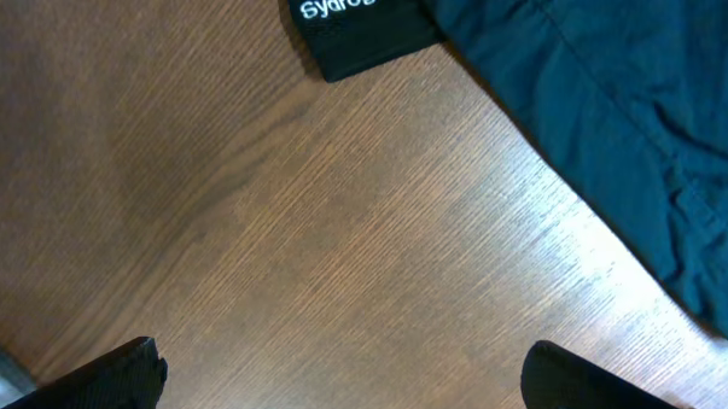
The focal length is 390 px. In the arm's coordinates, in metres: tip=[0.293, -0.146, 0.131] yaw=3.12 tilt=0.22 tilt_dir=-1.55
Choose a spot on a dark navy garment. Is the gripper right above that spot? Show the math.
Dark navy garment: at (587, 134)
Going straight down, the gripper lands at: (345, 224)
Error right in the picture ≈ 0.136 m
Error up in the picture ≈ 0.054 m
Picture right, in the arm's axes = (cos(yaw), sin(yaw)) = (cos(3.12), sin(3.12)) = (-1.000, 0.022)
Picture up, in the arm's axes = (-sin(yaw), cos(yaw)) = (-0.022, -1.000)
Move = error right × picture right + error up × picture up = 0.136 × (-1.000, 0.022) + 0.054 × (-0.022, -1.000) = (-0.137, -0.051) m
Target = tip + move = (0.293, -0.146) + (-0.137, -0.051) = (0.156, -0.197) m
Length of the move = √((-0.137)² + (-0.051)²) = 0.146 m
Lined up (within 0.02 m)? 0.146 ≥ 0.02, so no
